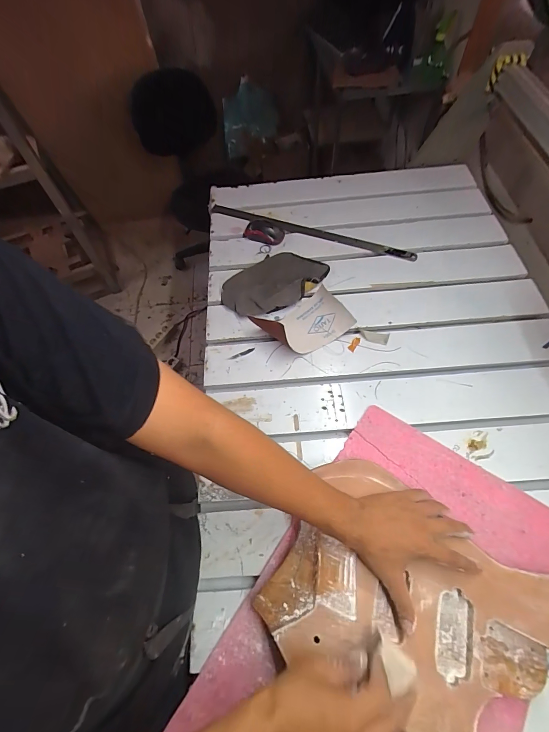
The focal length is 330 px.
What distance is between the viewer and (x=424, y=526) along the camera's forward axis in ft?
1.37

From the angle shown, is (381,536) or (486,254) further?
(486,254)

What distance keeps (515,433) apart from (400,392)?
192 mm

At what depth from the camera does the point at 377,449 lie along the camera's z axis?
1.801 feet

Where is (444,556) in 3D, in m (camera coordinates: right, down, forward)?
(0.206, 0.231, 0.405)

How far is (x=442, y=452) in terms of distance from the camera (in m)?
0.54

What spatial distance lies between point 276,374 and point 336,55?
1288 mm

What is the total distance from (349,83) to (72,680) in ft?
5.05

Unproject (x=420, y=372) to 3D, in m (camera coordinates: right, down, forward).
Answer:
(0.273, 0.011, 0.623)

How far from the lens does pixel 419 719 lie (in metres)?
0.36

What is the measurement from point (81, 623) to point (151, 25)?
197.3 cm

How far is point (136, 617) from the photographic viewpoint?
1.027ft

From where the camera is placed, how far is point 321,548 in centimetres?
45.3

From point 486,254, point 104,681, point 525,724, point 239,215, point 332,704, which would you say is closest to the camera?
point 104,681

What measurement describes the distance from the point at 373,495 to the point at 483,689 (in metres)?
0.22

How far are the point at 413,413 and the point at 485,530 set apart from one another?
7.63 inches

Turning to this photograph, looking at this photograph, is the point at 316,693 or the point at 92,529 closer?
the point at 92,529

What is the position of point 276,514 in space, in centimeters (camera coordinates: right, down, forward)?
(0.3, 23.1, 52.1)

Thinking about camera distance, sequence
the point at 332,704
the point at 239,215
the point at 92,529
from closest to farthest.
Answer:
1. the point at 92,529
2. the point at 332,704
3. the point at 239,215

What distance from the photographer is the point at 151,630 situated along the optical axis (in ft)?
1.12

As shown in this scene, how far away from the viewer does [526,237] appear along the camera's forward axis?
923 millimetres

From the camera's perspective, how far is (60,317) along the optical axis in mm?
228

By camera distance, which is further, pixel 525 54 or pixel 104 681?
pixel 525 54
